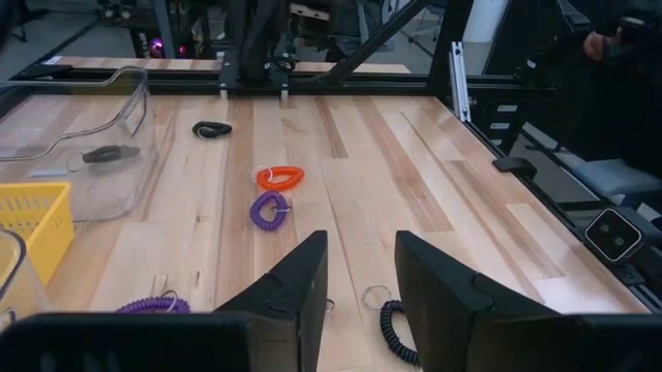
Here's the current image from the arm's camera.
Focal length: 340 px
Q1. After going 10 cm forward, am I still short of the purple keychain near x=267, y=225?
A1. Yes

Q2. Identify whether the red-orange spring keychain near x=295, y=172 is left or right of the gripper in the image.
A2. left

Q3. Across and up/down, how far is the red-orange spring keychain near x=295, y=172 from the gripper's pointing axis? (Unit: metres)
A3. 0.061 to the left / 0.073 down

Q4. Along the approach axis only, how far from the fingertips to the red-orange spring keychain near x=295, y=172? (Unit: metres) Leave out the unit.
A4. 0.320

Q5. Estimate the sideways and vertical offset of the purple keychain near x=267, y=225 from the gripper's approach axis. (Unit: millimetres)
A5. 82 to the left / 105 down

